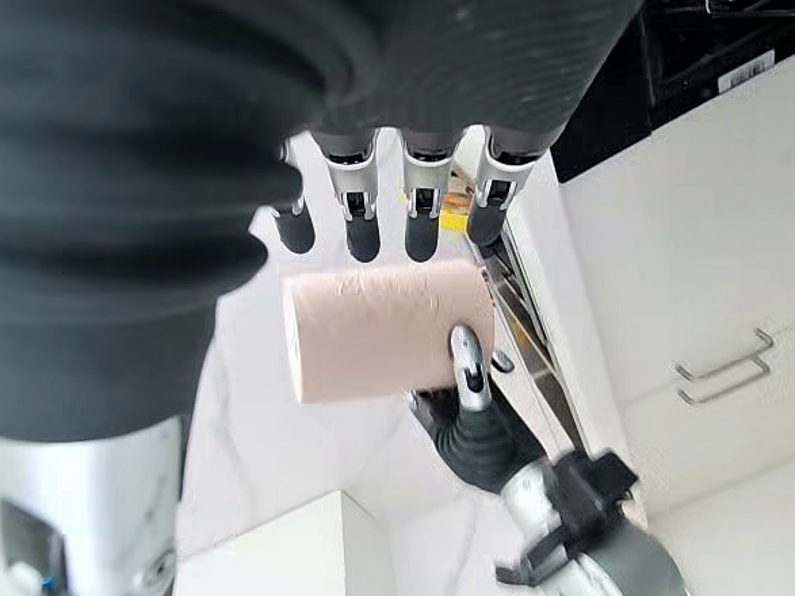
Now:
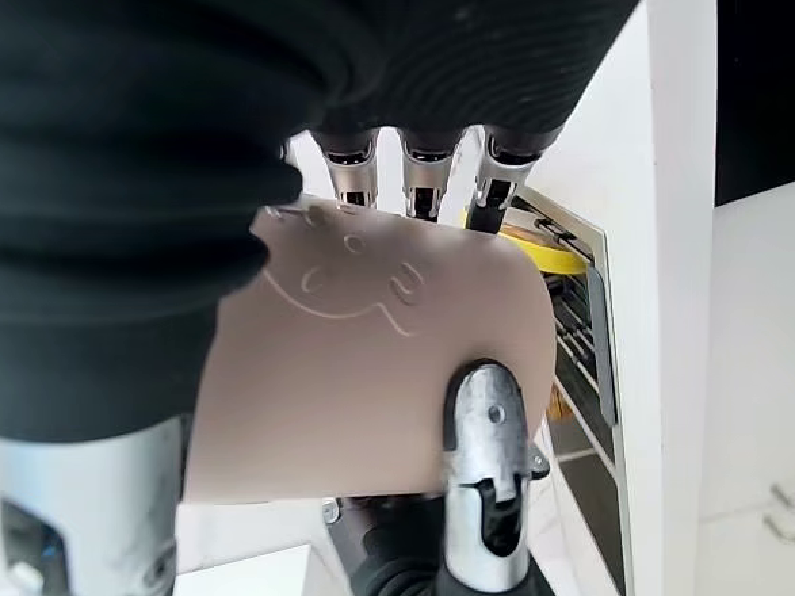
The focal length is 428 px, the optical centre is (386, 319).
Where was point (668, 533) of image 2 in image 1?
[593, 414]
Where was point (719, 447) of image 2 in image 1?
[622, 345]
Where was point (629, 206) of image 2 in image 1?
hidden
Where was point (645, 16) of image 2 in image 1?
hidden
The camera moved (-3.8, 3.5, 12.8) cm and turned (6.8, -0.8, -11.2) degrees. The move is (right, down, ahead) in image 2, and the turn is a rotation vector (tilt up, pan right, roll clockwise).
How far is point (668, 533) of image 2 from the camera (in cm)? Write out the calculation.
Same point in image 1: (593, 414)
Lens distortion: small
Without the rotation = (593, 414) rotated by (-6.8, 0.8, 11.2) degrees = (580, 511)
Disparity in x = 580 - 668 = -88 px
Pixels from centre = 580 - 386 = 194 px
Depth = (focal length * move right - pixels from centre * move ahead) / disparity = (428 * (-3.8) - 194 * 12.8) / (-88) = (-1626.4 - 2483.2) / (-88) = -4109.6 / (-88) = 46.7 cm
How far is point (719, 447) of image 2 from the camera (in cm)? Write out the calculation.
Same point in image 1: (622, 345)
Lens distortion: small
Without the rotation = (622, 345) rotated by (-6.8, 0.8, 11.2) degrees = (620, 444)
Disparity in x = 620 - 719 = -99 px
Pixels from centre = 620 - 386 = 234 px
Depth = (focal length * move right - pixels from centre * move ahead) / disparity = (428 * (-3.8) - 234 * 12.8) / (-99) = (-1626.4 - 2995.2) / (-99) = -4621.6 / (-99) = 46.7 cm
